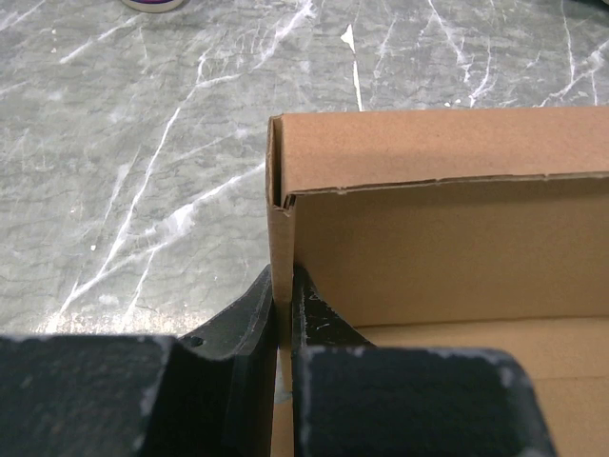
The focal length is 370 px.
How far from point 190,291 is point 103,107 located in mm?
127

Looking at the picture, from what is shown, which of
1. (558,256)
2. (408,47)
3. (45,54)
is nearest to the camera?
(558,256)

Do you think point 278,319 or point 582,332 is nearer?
point 278,319

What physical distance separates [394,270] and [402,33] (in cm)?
22.8

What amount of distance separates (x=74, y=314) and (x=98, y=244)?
0.121 feet

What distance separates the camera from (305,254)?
5.60 inches

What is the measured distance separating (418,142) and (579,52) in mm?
348

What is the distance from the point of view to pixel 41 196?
7.76 inches

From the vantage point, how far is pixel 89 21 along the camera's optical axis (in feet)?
0.804

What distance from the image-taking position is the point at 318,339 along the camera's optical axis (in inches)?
3.08

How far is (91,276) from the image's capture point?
187 mm

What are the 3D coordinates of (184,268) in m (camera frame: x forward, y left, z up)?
(0.197, 0.063, -0.020)

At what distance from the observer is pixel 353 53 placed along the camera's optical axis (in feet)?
0.909

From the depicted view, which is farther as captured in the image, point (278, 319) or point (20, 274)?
point (20, 274)

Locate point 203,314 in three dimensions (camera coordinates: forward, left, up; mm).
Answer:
(190, 51, -43)

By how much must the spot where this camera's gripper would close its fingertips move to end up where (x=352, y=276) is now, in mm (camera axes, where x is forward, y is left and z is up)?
(6, -26, -1)

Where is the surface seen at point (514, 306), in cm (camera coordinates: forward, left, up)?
(18.2, -10.4, -3.7)

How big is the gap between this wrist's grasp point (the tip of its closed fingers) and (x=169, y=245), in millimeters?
83

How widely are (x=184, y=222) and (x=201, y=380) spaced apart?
17.5 cm

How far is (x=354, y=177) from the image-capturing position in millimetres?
84

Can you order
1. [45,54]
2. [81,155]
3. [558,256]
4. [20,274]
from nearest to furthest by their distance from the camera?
[558,256], [20,274], [81,155], [45,54]

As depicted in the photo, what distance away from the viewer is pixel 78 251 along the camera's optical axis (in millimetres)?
190

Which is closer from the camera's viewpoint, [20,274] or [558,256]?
[558,256]

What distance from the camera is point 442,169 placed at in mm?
88

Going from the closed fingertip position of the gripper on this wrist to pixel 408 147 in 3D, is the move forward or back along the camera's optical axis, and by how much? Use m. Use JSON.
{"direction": "back", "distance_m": 0.059}

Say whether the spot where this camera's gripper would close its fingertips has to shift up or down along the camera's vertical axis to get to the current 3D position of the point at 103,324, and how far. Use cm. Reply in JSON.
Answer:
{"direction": "down", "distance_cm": 2.8}

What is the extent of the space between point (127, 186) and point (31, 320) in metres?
0.081
